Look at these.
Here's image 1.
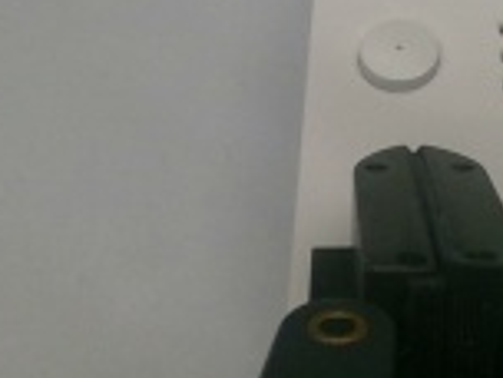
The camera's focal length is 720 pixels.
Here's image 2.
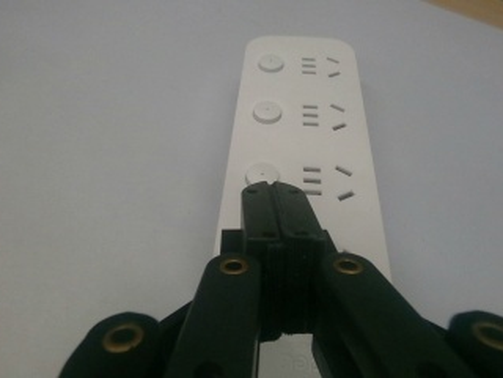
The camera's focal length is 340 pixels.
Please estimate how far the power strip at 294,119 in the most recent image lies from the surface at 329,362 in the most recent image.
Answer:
13.1 cm
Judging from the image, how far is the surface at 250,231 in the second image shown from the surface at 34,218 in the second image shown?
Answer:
14.8 cm
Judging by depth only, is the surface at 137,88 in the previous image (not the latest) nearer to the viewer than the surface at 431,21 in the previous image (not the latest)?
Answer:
no
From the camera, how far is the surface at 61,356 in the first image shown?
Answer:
14.4 cm
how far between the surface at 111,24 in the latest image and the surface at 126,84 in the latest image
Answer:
8.7 cm
